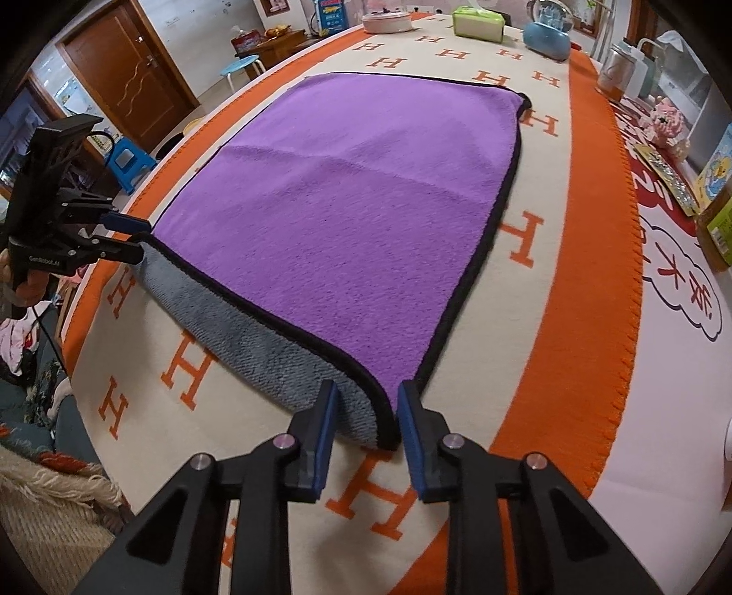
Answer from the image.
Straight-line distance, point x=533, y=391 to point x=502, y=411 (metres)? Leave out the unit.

0.021

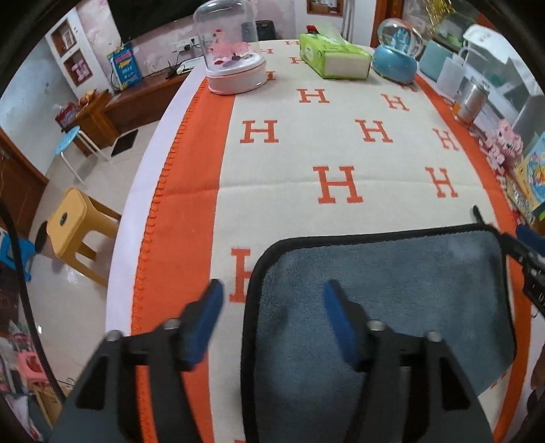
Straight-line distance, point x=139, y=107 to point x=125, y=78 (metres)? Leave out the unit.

0.429

